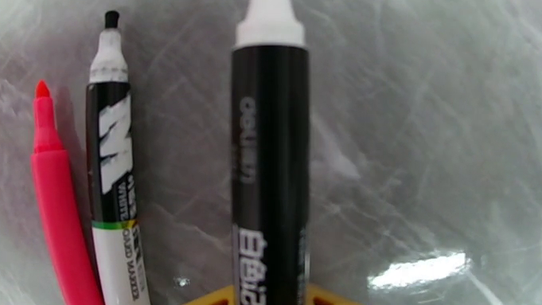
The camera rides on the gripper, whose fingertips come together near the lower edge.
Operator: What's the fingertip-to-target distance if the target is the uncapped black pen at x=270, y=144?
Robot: 59 millimetres
